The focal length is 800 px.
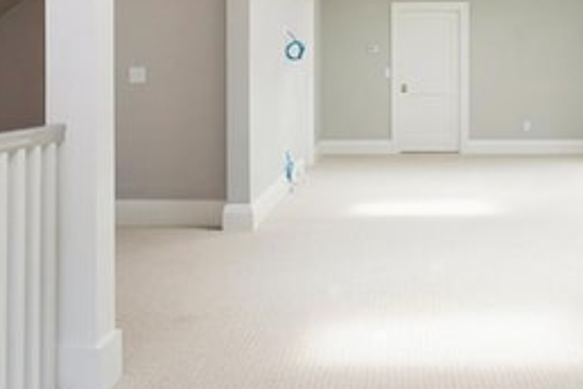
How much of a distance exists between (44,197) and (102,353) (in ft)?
1.89

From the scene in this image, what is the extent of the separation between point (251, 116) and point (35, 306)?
3179 millimetres

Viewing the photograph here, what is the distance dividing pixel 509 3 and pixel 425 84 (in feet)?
4.94

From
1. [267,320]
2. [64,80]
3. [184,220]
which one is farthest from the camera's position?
[184,220]

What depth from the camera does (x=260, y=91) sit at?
596 centimetres

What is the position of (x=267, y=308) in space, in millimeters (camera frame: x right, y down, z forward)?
(-95, 510, 3789)

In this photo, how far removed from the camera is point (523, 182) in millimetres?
7587

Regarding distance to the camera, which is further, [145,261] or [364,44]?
[364,44]

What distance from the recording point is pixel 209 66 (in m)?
5.73

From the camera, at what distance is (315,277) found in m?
4.31

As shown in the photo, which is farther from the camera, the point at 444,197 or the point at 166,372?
the point at 444,197

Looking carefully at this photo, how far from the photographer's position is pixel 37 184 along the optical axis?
258cm

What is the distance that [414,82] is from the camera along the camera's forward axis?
10.1 metres

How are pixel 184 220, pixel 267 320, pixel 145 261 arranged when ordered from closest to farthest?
pixel 267 320, pixel 145 261, pixel 184 220

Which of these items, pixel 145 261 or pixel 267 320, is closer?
pixel 267 320

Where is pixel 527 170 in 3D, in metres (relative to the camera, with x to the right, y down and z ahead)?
(2.55, -0.25, 8.40)

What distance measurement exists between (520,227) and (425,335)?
2409 mm

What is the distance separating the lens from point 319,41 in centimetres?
1001

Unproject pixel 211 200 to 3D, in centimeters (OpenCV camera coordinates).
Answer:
(-55, 2, 585)

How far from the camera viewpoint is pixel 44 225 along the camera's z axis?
105 inches

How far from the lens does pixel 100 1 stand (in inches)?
107

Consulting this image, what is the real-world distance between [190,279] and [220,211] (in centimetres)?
147

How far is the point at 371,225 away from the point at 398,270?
130 cm
